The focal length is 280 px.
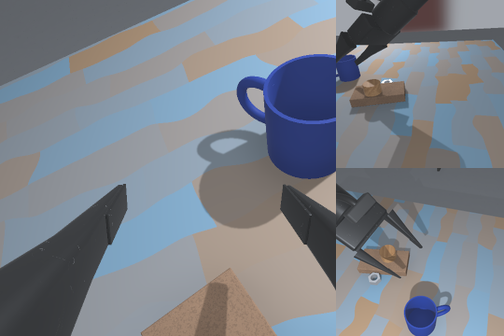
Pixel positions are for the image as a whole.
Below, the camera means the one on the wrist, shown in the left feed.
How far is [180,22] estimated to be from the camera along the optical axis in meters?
0.453

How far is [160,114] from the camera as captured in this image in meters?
0.353

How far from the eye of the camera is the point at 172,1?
6.789ft

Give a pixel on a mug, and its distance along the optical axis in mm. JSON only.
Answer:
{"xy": [309, 100], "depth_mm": 257}

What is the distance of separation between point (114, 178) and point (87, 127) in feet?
0.336

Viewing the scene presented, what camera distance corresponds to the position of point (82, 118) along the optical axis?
399mm

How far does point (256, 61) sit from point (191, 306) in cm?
29.3

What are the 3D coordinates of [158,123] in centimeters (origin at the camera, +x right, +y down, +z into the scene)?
(-1.1, -5.4, 34.6)

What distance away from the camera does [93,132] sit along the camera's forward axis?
37.6 centimetres

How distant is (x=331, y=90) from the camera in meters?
0.235

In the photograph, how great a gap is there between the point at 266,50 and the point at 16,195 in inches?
14.06

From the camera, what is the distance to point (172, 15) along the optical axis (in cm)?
47.4

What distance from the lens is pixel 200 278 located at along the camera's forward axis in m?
0.232

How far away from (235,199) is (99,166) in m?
0.166

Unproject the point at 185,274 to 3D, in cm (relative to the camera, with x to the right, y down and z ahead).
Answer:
(1.5, 9.0, 23.7)
